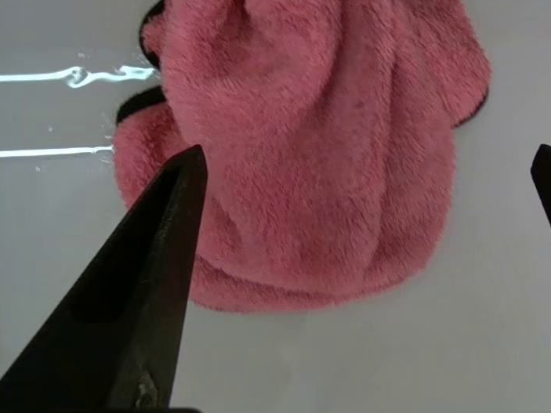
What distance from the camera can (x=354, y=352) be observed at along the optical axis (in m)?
0.21

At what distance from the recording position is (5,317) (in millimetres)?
210

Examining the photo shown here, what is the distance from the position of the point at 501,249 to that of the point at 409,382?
7.0 centimetres

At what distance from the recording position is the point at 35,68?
0.671 feet

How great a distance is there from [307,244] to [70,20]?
127 millimetres

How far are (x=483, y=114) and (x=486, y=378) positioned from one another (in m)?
0.12

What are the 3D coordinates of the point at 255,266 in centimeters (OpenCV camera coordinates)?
(-0.6, 2.1, 18.5)

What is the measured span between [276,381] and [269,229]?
0.231 feet

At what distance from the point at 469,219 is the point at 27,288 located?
18.1cm

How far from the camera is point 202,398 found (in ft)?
0.70

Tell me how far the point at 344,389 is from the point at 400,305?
42mm

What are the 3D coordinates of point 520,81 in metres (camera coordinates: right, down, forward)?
(0.108, -0.056, 0.210)

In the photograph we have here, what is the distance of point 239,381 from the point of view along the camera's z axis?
0.696 feet

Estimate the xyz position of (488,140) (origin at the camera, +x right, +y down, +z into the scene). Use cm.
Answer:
(9.3, -2.9, 21.1)

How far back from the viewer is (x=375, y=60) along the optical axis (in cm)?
16.9

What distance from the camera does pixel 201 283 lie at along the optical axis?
0.19 meters

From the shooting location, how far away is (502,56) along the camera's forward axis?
0.21 m

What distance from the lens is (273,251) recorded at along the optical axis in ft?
0.60
